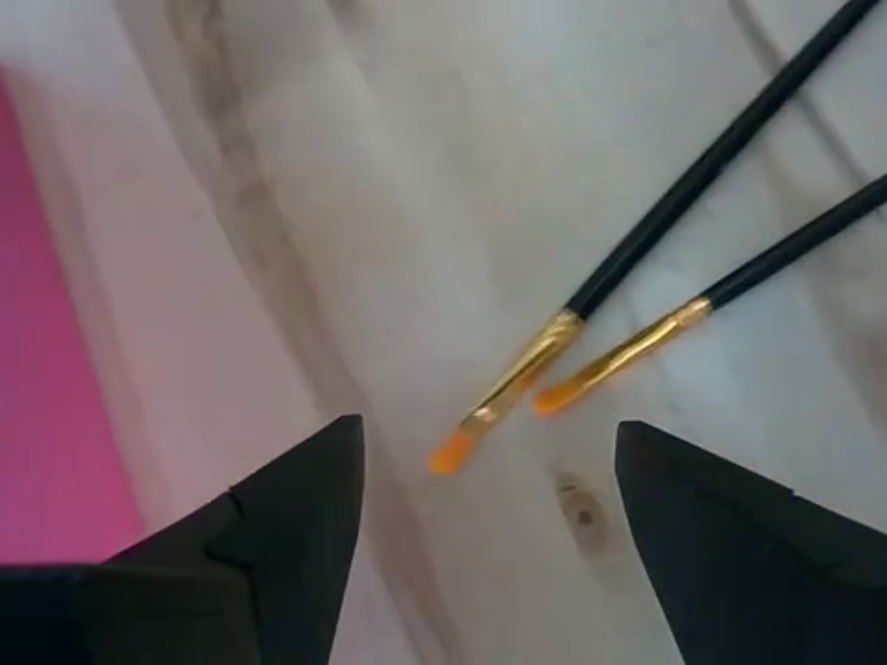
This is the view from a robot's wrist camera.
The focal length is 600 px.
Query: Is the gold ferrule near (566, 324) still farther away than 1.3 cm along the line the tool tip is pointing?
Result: yes
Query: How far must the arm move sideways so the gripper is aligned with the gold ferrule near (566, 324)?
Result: 1.9 cm right
